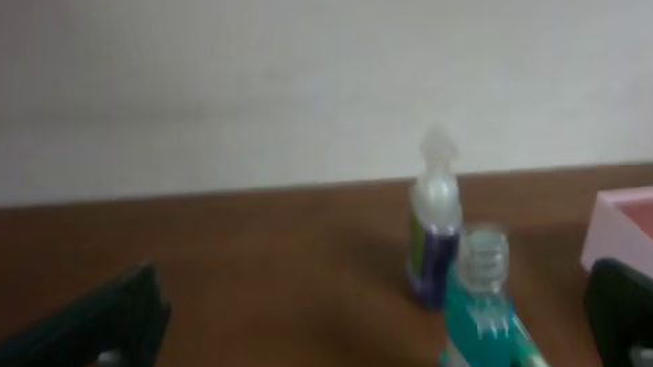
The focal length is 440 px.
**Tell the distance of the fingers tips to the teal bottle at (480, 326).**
0.208 metres

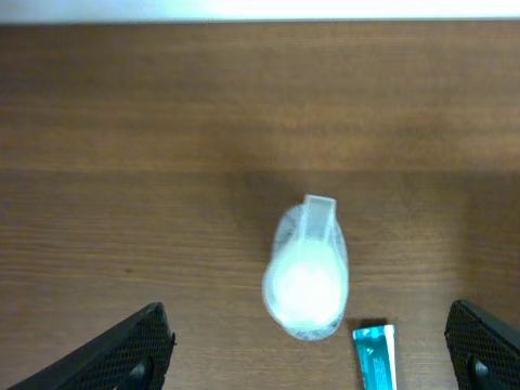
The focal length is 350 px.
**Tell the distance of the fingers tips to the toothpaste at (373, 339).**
0.225 metres

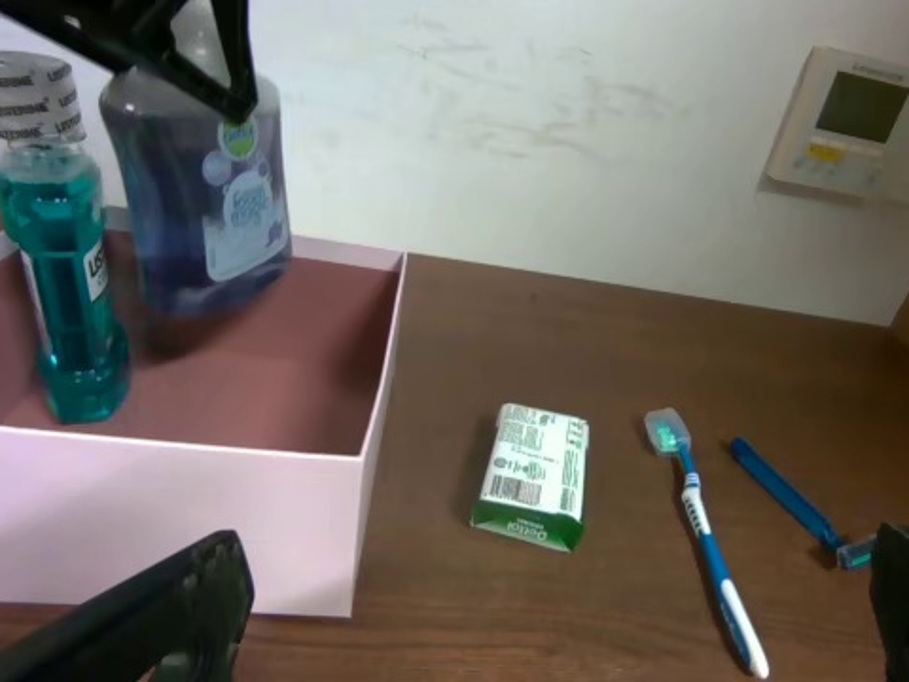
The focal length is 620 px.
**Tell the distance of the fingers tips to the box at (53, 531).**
0.218 metres

